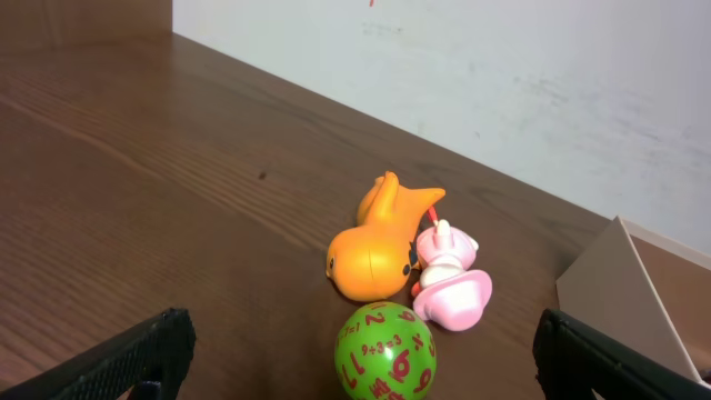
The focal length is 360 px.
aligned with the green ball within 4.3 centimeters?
No
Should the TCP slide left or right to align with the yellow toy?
Right
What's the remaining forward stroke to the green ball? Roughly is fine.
About 8 centimeters
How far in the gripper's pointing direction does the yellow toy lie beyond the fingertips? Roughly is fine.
About 16 centimeters
